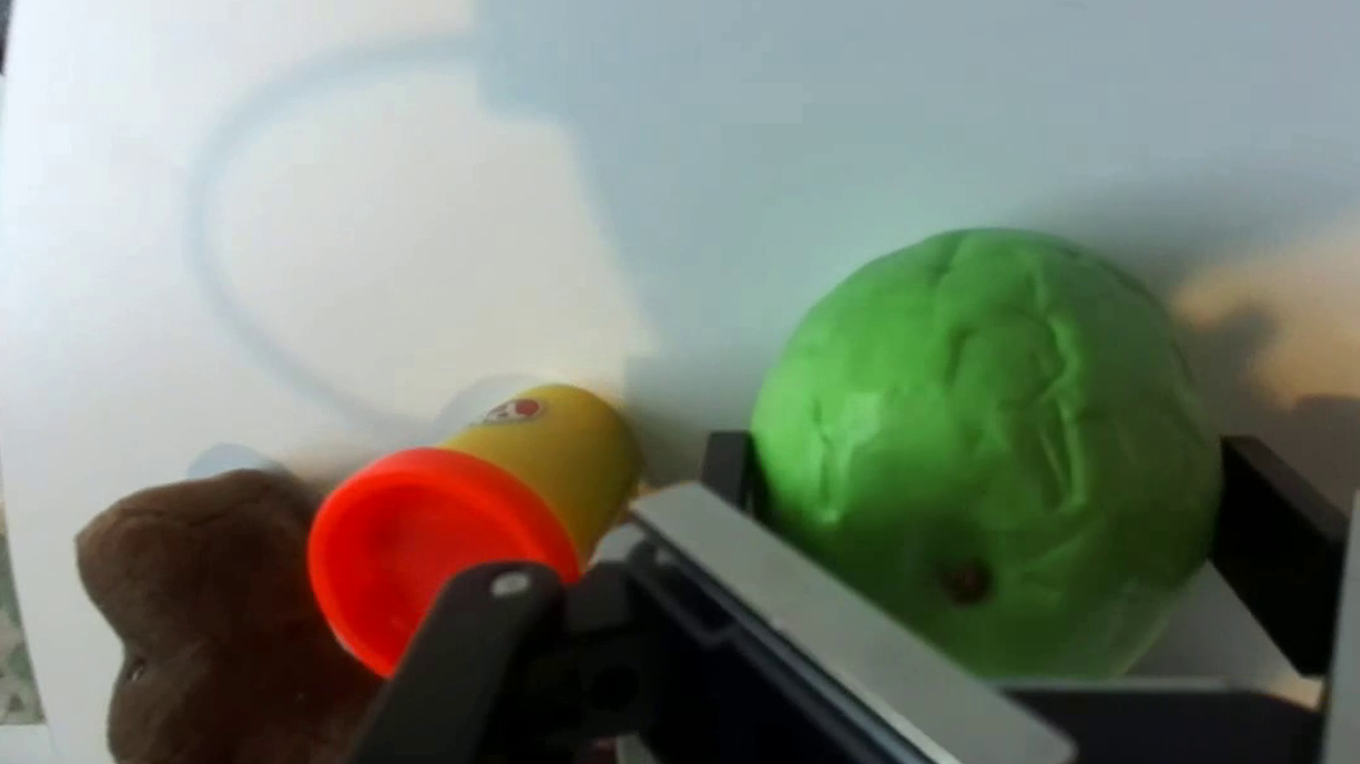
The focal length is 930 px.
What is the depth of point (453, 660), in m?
0.092
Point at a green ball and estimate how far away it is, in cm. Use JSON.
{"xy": [995, 428], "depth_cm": 12.8}
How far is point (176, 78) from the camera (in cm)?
20.9
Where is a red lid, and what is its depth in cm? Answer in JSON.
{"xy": [434, 541], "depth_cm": 17.4}
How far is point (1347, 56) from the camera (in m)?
0.163
